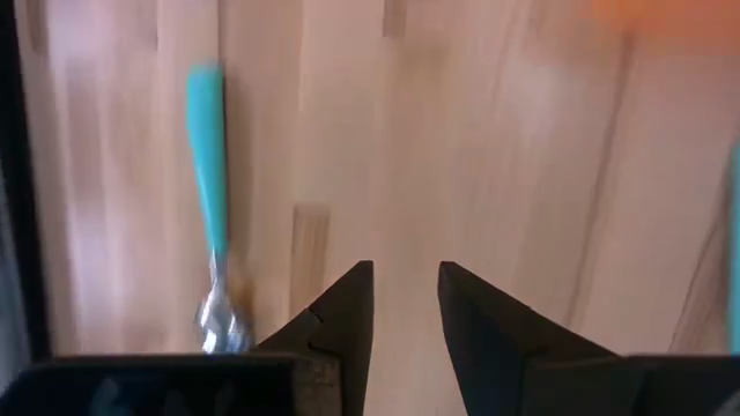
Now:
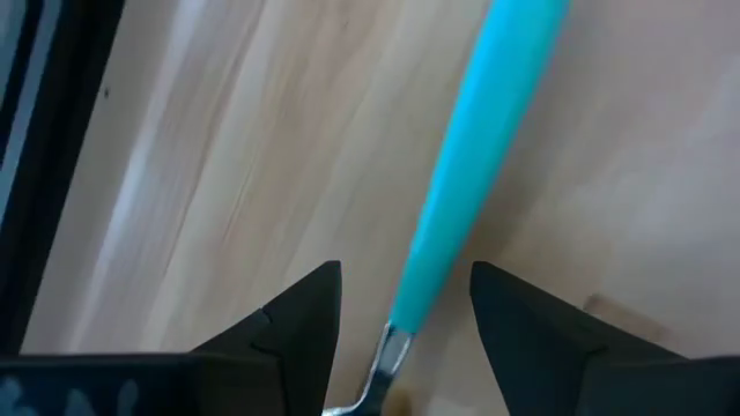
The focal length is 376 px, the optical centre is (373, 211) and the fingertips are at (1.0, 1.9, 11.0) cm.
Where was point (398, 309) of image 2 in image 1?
[212, 240]
